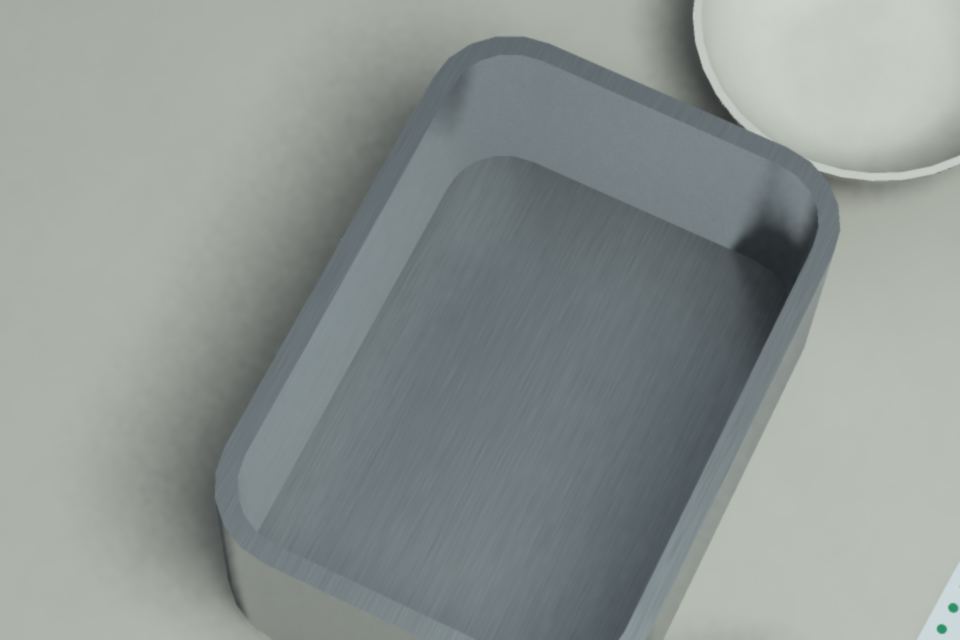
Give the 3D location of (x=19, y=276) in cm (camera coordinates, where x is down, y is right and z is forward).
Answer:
(-1.6, -16.5, 105.8)

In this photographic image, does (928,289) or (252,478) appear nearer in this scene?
(252,478)

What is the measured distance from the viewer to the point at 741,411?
3.145ft

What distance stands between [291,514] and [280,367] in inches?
3.10

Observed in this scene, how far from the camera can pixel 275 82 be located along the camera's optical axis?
1.093 metres

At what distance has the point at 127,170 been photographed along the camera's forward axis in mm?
1076

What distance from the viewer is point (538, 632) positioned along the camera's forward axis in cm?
100.5

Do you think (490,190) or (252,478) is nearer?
(252,478)

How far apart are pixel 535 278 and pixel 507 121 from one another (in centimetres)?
5.7

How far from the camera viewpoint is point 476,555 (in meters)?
1.016

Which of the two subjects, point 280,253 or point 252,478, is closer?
point 252,478

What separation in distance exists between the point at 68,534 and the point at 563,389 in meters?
0.180

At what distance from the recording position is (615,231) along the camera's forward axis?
1.068 m

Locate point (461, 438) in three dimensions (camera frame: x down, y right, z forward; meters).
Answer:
(0.041, -0.006, 1.033)

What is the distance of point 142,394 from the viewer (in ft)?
3.414

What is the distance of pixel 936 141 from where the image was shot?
42.45 inches

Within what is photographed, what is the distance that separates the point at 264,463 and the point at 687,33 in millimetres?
248
